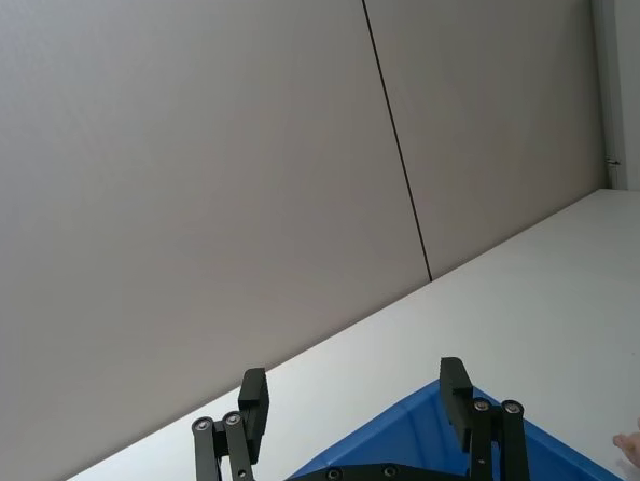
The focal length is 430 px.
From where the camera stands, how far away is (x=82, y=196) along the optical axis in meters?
0.45

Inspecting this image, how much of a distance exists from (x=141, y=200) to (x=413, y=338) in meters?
0.36

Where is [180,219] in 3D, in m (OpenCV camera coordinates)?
(-0.160, -0.024, 0.492)

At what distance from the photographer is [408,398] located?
13.10 inches

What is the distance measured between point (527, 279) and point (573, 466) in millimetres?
365

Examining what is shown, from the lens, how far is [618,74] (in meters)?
0.68

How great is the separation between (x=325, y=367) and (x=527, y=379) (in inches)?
8.91

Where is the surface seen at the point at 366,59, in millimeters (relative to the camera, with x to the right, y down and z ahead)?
(62, -238, 553)

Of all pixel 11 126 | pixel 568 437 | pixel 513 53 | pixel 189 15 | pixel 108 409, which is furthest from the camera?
pixel 513 53

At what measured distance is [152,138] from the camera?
465 millimetres

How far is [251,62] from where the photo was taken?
1.621 feet

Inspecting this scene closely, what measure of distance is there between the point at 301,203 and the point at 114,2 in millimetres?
293

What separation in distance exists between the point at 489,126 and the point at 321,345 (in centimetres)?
42.0

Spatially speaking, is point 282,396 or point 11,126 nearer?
point 11,126

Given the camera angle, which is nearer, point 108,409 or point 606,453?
point 606,453

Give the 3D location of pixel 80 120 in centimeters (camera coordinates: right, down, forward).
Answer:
(-24.5, -12.3, 43.4)

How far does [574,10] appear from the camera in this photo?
678 mm

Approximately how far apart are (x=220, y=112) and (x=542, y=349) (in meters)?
0.44

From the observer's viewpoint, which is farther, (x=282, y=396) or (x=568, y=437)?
(x=282, y=396)

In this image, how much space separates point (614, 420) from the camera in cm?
34.1

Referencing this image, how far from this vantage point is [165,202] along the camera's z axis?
48.2cm

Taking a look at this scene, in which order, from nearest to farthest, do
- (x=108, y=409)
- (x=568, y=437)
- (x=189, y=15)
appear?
(x=568, y=437) < (x=189, y=15) < (x=108, y=409)

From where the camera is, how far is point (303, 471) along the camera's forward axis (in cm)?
29.5
